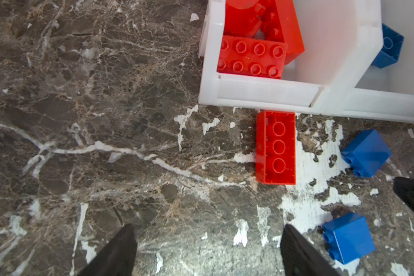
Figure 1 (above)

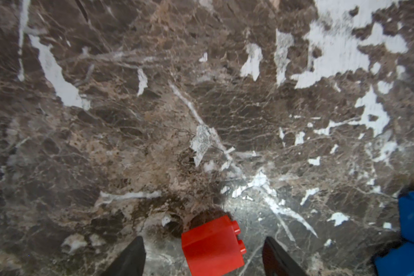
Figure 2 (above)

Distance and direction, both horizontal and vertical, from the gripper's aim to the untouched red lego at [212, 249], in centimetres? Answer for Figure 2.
0.8 cm to the right, then 2.4 cm down.
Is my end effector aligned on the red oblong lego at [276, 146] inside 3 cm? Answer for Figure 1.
No.
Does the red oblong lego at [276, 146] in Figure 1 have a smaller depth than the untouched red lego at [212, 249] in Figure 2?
No.
